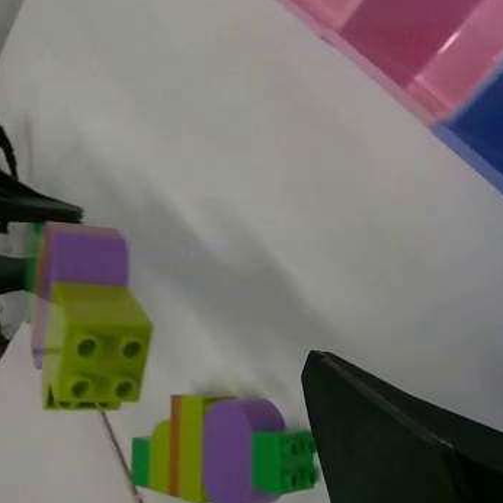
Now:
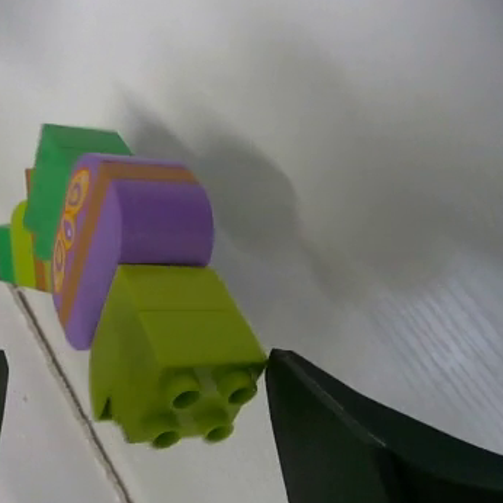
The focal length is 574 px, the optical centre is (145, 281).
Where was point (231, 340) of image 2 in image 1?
out of view
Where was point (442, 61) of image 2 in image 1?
[495, 345]
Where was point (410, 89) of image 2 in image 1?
[474, 362]
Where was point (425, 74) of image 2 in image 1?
[483, 353]
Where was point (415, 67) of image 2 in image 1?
[476, 347]
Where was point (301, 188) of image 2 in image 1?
hidden
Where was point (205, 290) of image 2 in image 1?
hidden
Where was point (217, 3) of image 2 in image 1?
[326, 291]
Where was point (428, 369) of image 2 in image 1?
out of view
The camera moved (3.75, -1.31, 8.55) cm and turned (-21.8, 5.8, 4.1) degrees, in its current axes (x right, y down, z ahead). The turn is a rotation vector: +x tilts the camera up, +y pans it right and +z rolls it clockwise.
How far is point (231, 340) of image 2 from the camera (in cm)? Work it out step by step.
Match in image 1: out of view, so can't triangulate
Estimated depth ~ 15.0 cm
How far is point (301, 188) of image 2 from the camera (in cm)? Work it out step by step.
Match in image 1: hidden, so can't triangulate
Estimated depth ~ 21.6 cm
